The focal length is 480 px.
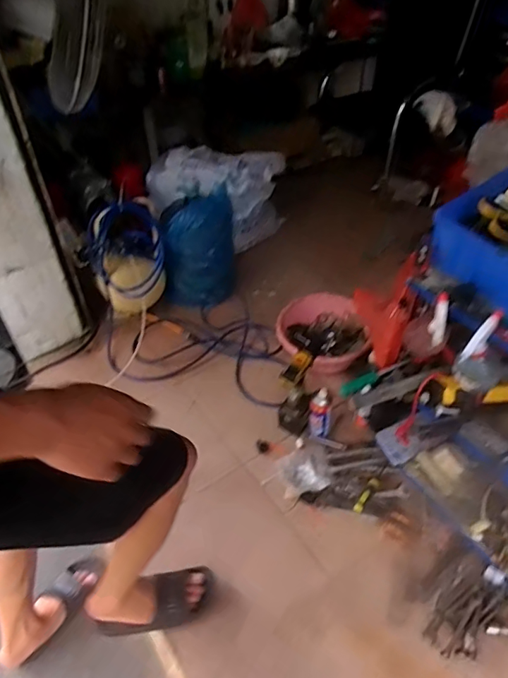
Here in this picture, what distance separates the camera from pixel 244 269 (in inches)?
75.09

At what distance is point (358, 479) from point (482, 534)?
0.33 meters

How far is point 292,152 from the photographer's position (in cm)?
233.9

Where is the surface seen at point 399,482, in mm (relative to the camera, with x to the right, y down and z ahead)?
(391, 384, 1283)

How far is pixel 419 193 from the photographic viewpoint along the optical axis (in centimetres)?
224.9

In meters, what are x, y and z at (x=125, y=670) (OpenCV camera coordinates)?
(-0.296, 0.760, 1.098)

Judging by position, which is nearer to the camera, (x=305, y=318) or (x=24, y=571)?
(x=24, y=571)

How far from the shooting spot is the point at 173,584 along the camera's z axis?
3.463ft

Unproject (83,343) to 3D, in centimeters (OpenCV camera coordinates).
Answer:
(-63.1, 1.7, 177.2)

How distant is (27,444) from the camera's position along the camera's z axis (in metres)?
0.41

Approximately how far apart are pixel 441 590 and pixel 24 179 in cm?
149.4

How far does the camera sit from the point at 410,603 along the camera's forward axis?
1082 mm

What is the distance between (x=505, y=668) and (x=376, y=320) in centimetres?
76.8

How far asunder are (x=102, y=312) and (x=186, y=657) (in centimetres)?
114.0

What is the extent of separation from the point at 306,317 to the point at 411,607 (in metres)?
0.94

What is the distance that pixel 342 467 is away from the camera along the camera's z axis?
1341 millimetres

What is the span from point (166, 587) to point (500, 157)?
1.15 m

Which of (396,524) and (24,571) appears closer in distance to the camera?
(24,571)

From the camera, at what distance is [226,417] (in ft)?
4.88

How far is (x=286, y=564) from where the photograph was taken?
46.57 inches

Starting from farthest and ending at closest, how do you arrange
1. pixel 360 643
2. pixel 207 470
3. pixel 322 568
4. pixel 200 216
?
pixel 200 216 → pixel 207 470 → pixel 322 568 → pixel 360 643

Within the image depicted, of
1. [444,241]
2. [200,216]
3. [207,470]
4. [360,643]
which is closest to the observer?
[444,241]

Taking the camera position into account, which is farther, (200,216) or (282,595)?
(200,216)
